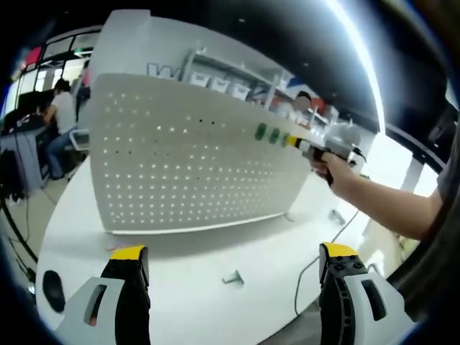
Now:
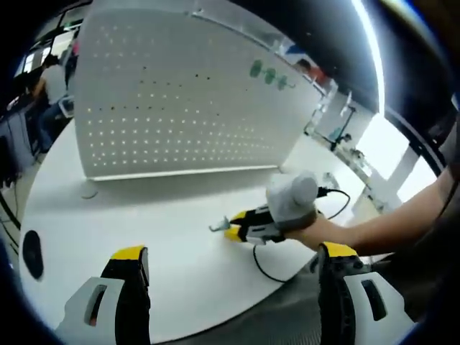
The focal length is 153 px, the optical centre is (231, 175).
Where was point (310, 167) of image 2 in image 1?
[316, 207]
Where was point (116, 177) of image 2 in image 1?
[134, 233]
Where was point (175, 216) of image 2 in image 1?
[191, 271]
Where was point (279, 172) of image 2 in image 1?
[286, 219]
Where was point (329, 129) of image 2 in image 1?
hidden
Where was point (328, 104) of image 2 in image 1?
[331, 133]
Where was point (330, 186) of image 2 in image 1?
[337, 223]
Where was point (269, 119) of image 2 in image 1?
[275, 175]
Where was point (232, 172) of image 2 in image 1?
[241, 226]
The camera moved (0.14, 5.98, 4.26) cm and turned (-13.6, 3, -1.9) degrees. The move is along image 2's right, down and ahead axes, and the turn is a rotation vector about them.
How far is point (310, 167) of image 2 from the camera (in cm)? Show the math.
Match in image 1: (316, 207)
Lens distortion: too large to triangulate
Depth ≈ 83.8 cm
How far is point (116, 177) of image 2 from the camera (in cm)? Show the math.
Match in image 1: (134, 233)
Lens distortion: too large to triangulate
Depth ≈ 29.8 cm
